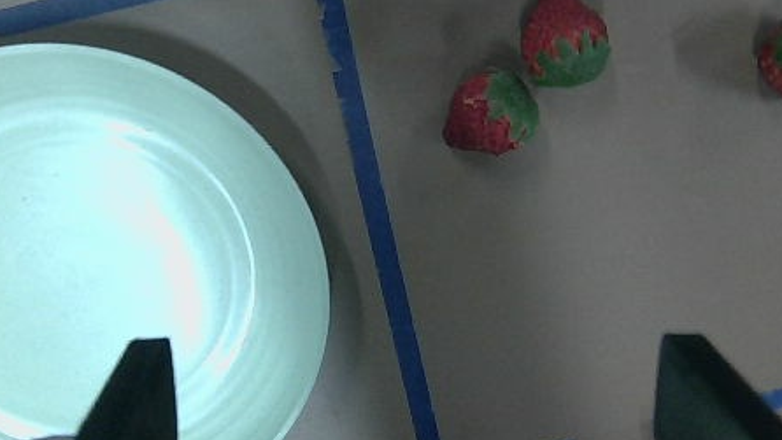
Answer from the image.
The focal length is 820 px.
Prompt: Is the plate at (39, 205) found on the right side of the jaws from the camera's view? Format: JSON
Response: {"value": false}

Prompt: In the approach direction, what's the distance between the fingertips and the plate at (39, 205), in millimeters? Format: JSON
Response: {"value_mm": 153}

